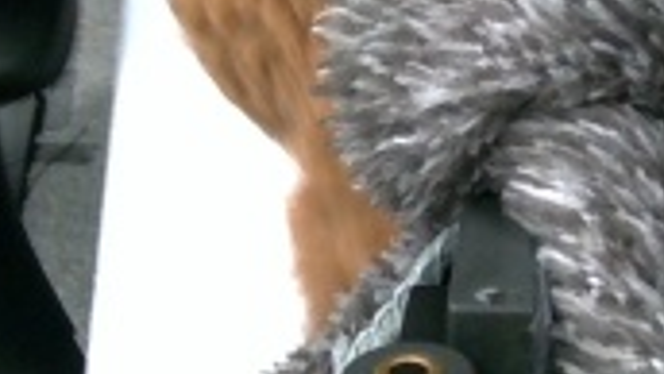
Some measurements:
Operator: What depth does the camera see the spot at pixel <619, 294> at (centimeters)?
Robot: 7.5 centimeters
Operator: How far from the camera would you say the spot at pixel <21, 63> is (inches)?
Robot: 14.5 inches
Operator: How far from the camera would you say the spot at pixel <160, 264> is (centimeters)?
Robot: 31.5 centimeters
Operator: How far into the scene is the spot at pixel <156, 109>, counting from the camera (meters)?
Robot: 0.366 meters
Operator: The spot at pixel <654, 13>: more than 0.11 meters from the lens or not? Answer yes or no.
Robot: No
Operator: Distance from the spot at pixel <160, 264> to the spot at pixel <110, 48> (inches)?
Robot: 52.9 inches
